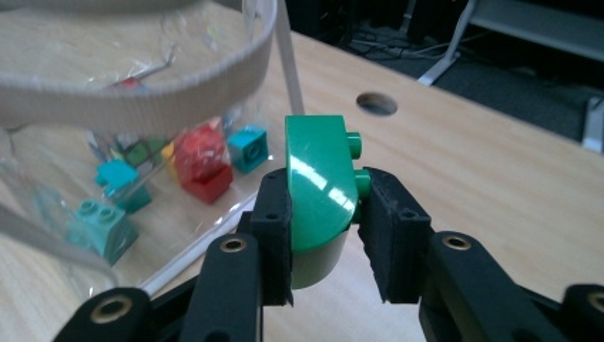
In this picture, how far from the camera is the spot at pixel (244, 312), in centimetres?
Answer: About 5.0 cm
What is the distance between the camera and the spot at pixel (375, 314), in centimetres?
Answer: About 20.5 cm
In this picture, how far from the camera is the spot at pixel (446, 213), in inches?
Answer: About 10.6 in
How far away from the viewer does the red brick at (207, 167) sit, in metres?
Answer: About 0.241 m
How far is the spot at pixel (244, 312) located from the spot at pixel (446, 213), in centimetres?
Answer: About 25.7 cm
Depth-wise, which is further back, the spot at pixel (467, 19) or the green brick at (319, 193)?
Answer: The spot at pixel (467, 19)
